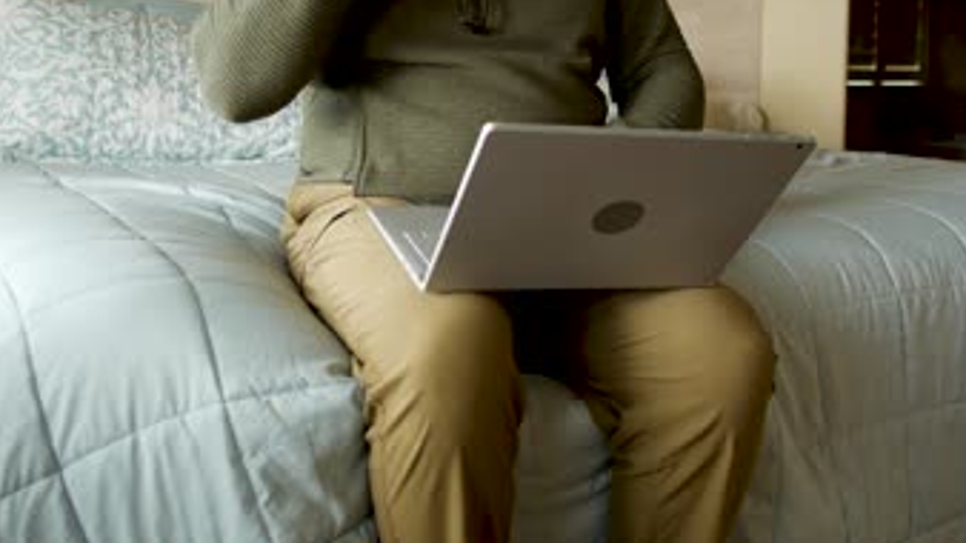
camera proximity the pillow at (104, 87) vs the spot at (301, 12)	The spot at (301, 12).
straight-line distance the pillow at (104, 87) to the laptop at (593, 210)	4.3 ft.
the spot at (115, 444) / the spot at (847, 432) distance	2.7 ft.
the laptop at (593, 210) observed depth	4.3 ft.
